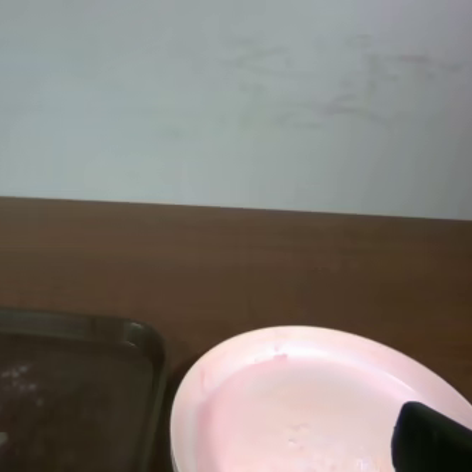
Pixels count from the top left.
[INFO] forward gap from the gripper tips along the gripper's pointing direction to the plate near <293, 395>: 17.5 centimetres
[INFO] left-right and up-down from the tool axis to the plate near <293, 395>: right: 8.3 centimetres, down: 14.8 centimetres
